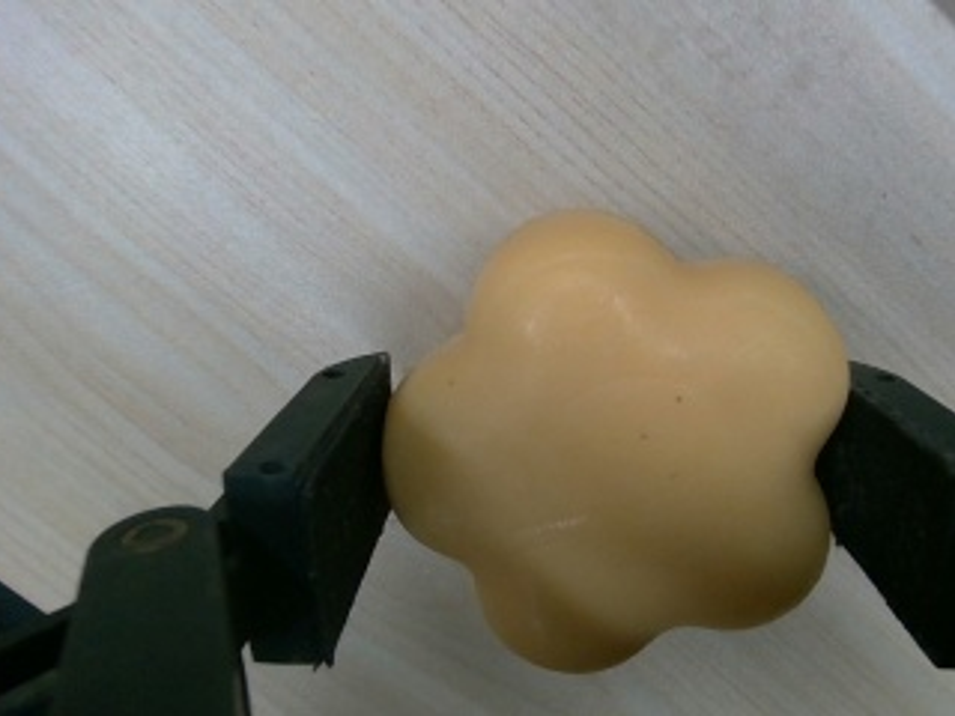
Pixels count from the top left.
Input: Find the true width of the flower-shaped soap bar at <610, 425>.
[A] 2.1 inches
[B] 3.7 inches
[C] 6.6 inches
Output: [A]
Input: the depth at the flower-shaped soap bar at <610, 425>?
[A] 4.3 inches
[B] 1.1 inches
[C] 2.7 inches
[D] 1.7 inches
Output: [C]
